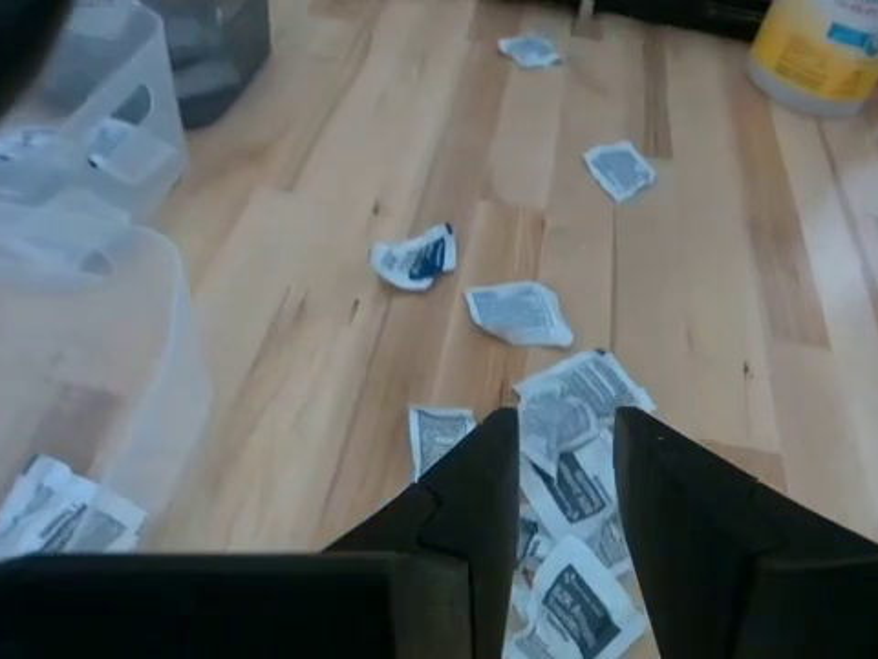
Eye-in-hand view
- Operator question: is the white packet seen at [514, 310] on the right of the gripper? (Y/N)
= N
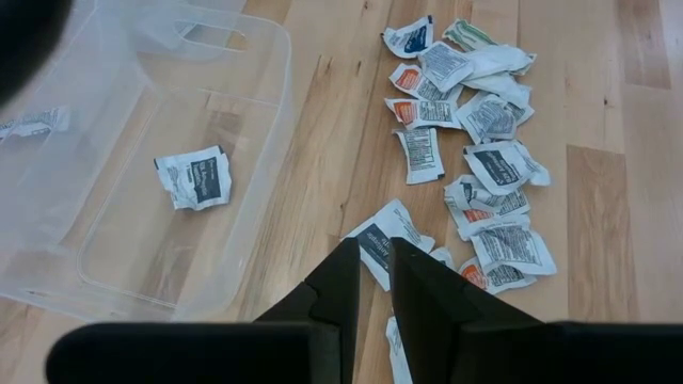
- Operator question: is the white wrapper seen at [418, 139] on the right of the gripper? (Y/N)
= Y
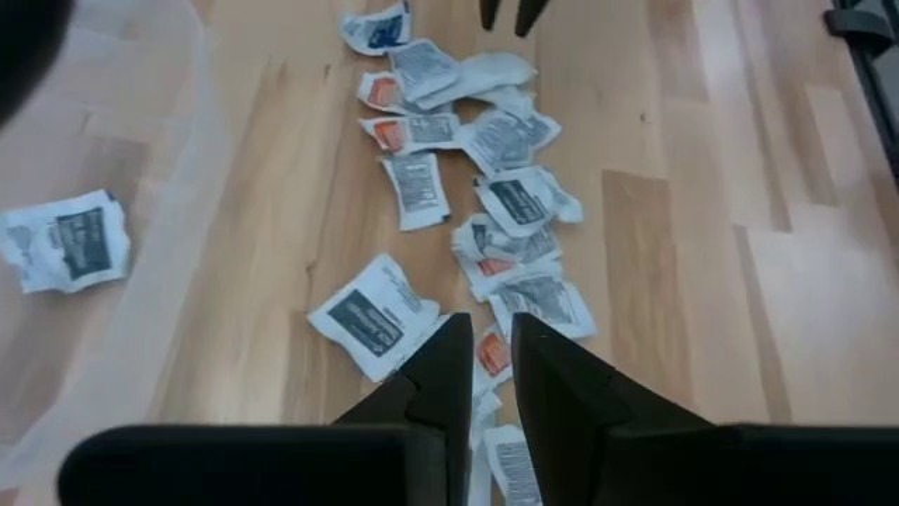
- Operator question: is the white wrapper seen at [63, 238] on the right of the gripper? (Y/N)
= N
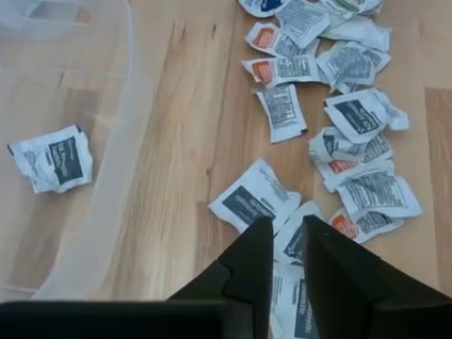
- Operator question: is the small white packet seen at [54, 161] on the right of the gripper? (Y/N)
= N
